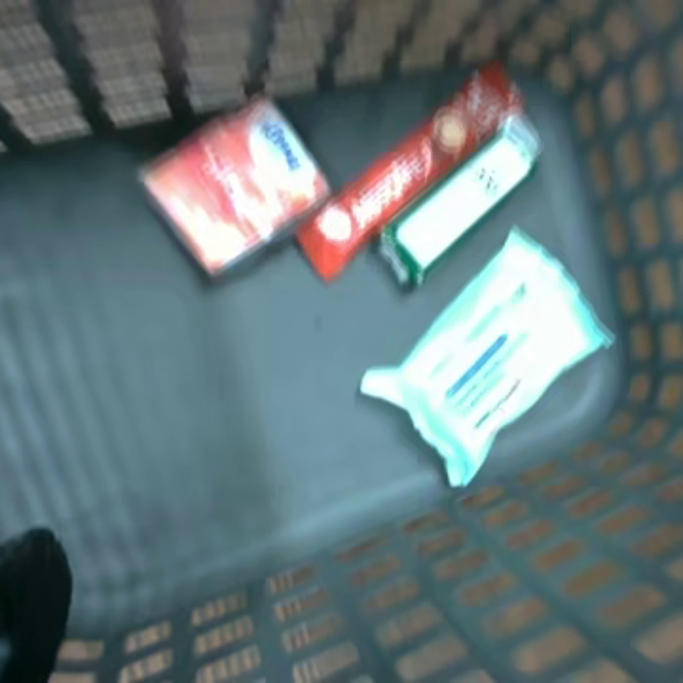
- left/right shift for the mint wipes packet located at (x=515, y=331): 68 mm to the right
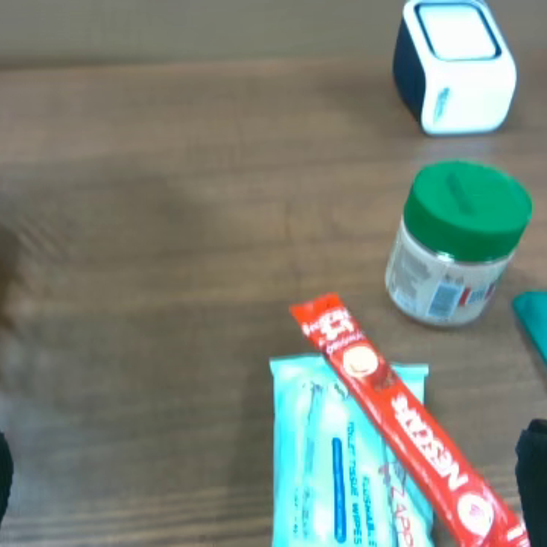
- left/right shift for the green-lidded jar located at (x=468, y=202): 111 mm to the right
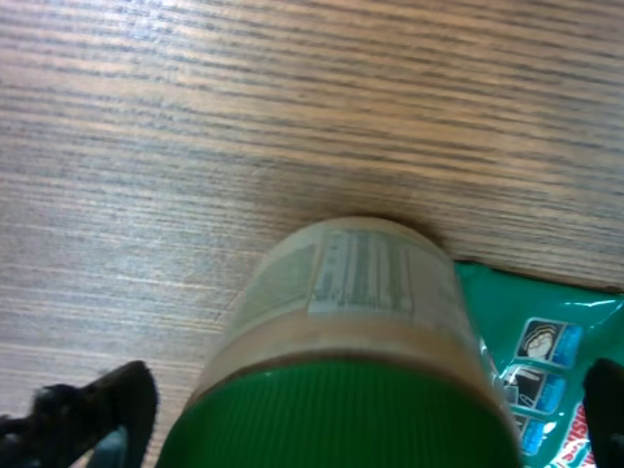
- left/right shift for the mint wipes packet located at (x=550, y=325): 58 mm to the right
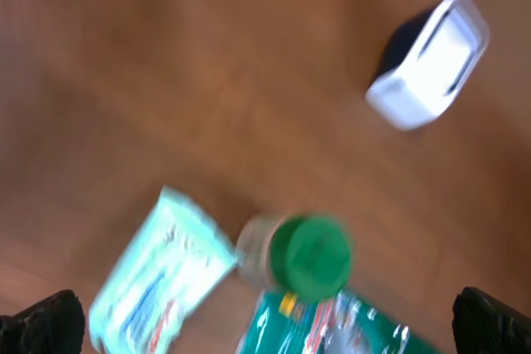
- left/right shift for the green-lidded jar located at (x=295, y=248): 18 mm to the right
